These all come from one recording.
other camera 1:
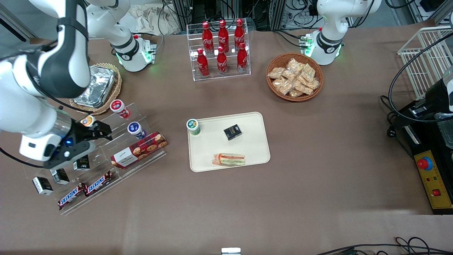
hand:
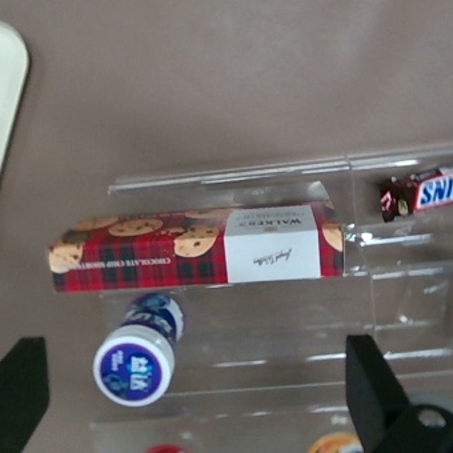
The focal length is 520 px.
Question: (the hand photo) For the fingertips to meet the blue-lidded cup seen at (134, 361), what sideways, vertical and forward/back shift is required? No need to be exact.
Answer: Left by 6 centimeters; down by 11 centimeters; forward by 19 centimeters.

